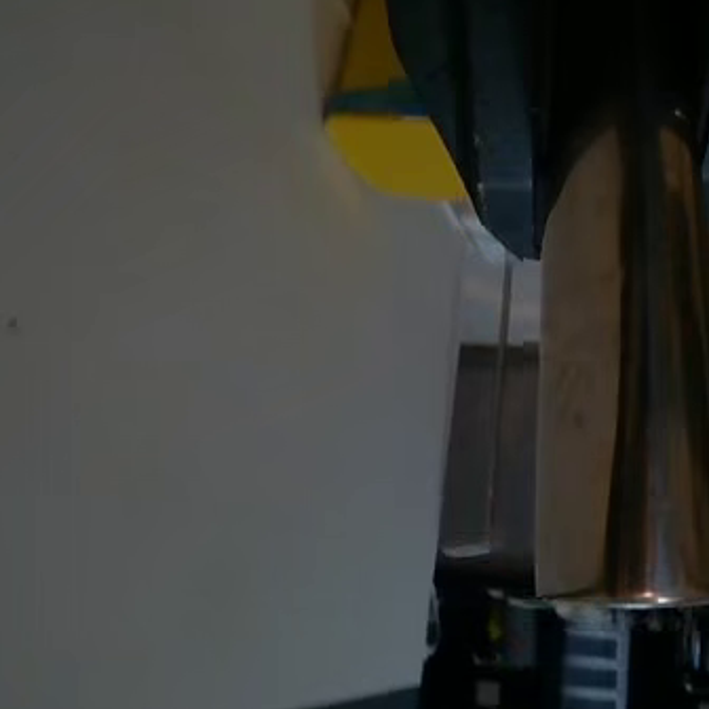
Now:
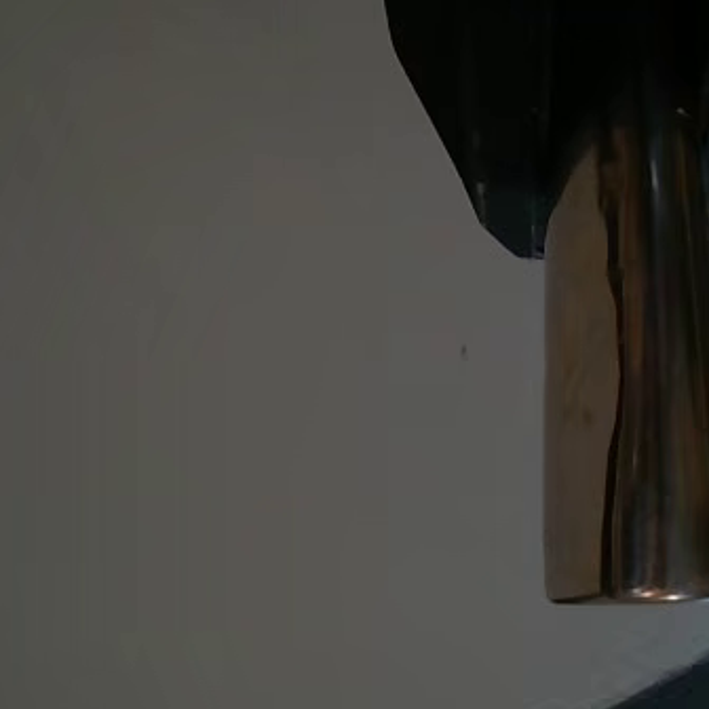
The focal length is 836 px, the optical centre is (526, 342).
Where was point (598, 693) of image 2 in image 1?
out of view
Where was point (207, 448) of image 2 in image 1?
out of view
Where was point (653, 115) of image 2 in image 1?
on the gripper
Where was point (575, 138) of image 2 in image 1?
on the gripper
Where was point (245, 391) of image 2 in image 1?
out of view
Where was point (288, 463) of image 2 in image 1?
out of view
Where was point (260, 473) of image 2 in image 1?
out of view
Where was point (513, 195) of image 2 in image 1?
on the gripper
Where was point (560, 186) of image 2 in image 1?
on the gripper
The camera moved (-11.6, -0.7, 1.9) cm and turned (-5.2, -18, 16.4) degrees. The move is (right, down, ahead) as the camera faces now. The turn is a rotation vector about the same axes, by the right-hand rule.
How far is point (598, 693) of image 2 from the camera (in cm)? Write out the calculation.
In image 1: out of view, so can't triangulate
Estimated depth: about 65.8 cm
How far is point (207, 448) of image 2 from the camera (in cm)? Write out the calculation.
In image 1: out of view, so can't triangulate
Estimated depth: about 39.7 cm
